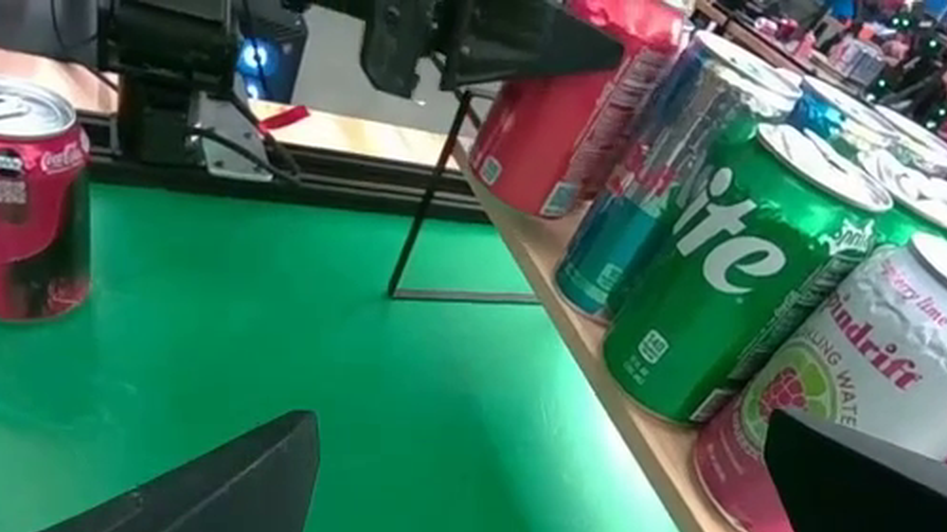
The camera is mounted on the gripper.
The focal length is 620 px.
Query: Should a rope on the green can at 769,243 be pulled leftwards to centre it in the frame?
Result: yes
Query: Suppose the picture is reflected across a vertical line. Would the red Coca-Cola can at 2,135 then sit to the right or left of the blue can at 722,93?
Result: right
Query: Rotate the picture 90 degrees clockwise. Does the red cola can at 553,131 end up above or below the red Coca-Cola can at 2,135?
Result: below
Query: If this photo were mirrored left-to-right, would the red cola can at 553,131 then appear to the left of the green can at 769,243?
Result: no
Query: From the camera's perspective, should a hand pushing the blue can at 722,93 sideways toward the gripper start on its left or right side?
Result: right
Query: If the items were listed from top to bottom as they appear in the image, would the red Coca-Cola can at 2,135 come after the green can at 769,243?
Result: no
